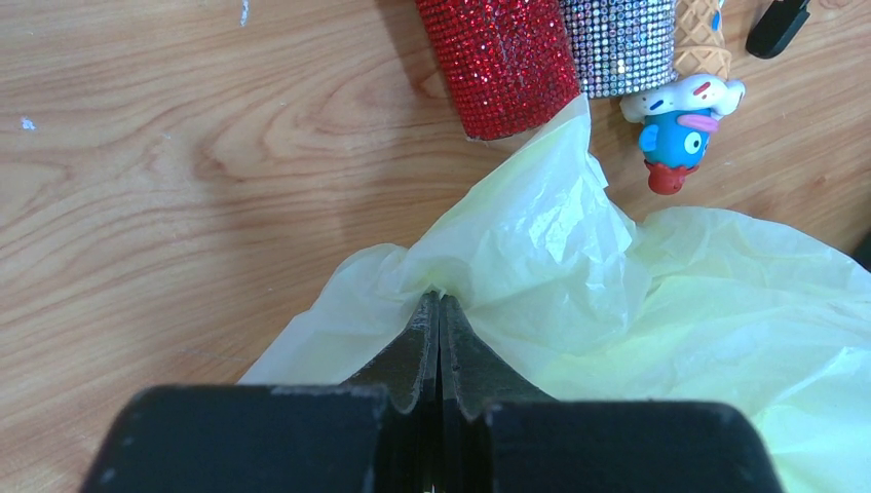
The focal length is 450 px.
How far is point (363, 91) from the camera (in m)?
0.145
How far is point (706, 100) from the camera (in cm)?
15.3
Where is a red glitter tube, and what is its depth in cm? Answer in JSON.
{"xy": [497, 38], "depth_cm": 12.3}
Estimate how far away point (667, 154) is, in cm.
16.6
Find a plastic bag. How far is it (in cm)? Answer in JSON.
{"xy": [699, 305], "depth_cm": 18.2}
